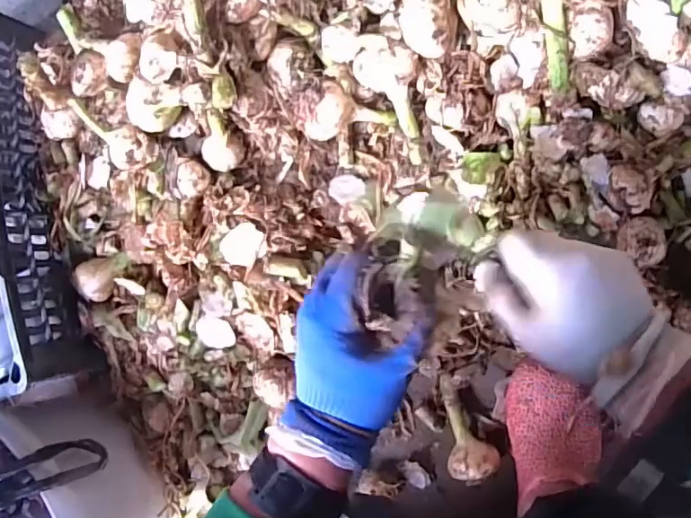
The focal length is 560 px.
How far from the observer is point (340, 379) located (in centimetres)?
32.0

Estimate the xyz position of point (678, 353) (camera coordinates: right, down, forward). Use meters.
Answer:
(0.195, 0.062, 0.285)

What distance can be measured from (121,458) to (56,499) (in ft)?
0.418

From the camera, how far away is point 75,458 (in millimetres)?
516

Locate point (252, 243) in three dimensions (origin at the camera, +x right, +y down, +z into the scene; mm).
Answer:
(-92, -14, 541)

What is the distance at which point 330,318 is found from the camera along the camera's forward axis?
321 mm

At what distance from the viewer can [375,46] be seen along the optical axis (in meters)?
0.468

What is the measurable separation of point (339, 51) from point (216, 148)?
0.153 m

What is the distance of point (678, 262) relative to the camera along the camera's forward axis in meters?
0.498

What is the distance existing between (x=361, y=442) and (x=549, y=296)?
14.4 cm

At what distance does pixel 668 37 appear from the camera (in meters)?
0.406

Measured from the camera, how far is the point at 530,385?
51.4 cm

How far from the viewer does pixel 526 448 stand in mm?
511

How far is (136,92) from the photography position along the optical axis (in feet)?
1.640

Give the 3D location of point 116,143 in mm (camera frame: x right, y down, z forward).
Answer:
(-238, -109, 523)
